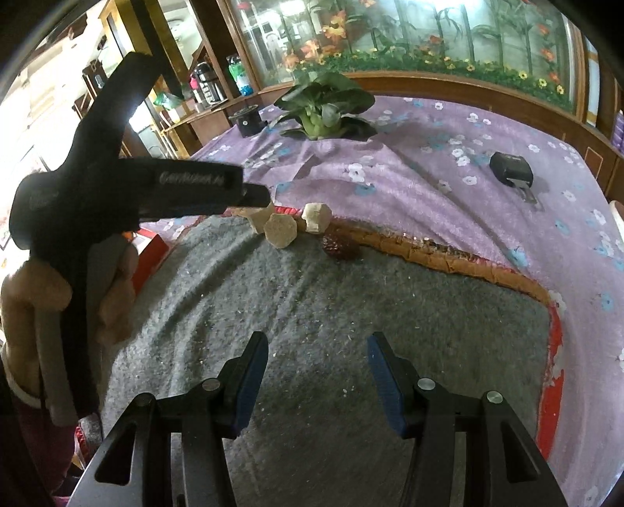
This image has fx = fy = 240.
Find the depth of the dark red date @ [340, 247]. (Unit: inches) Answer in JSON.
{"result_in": 7.4}
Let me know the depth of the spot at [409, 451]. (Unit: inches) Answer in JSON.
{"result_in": 4.0}
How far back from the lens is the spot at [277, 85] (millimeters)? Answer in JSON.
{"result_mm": 1067}
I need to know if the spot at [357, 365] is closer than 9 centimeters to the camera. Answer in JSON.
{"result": false}
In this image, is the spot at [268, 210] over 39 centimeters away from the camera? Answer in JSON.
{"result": false}
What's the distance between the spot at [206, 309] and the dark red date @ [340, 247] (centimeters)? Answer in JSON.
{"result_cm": 12.6}
